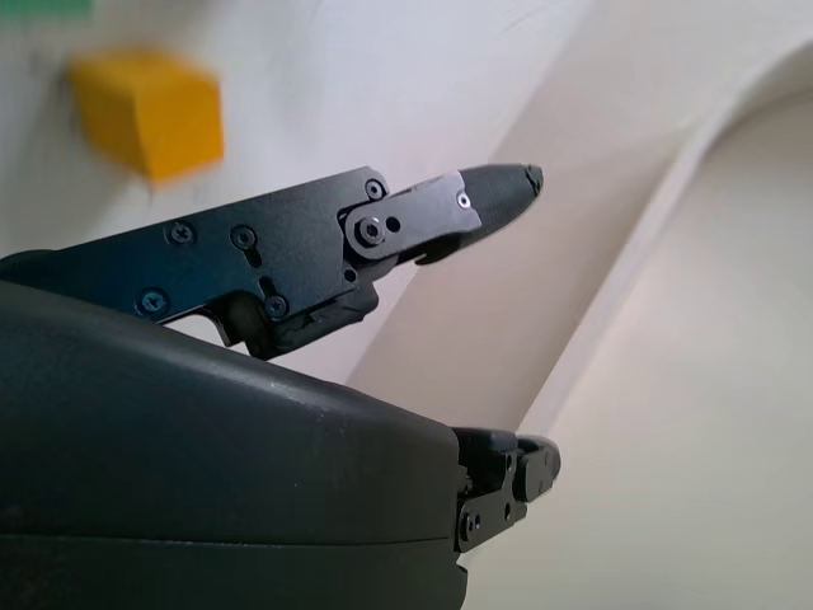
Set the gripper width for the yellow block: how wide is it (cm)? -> 7.0 cm
